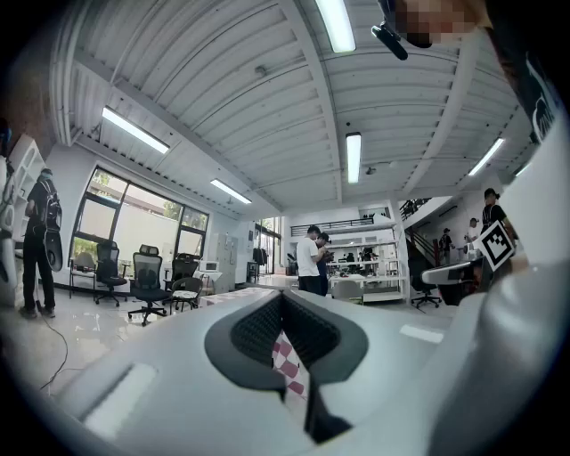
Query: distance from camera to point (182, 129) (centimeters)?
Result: 148.1
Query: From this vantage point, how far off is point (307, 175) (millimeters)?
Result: 2856
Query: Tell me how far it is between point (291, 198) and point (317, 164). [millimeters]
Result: 1576
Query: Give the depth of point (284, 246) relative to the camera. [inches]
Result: 254.1
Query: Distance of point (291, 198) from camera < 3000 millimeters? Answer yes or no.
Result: No
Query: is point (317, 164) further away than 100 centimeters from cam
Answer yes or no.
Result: Yes
